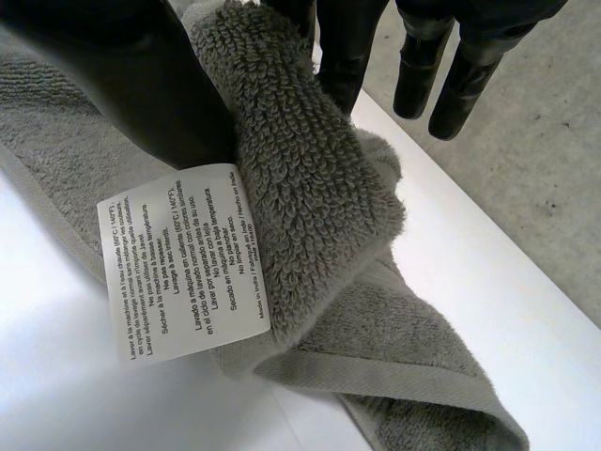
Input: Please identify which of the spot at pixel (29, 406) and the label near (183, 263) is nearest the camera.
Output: Going with the label near (183, 263).
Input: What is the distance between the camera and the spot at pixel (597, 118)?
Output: I'd say 50.4cm.
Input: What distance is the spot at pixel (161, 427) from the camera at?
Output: The depth is 14.7cm.
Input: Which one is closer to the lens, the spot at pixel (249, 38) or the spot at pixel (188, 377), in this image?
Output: It looks like the spot at pixel (249, 38) is nearer.
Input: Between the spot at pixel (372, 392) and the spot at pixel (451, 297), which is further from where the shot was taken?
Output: The spot at pixel (451, 297) is farther.
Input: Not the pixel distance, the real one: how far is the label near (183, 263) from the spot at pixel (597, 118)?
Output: It comes to 62.0cm.
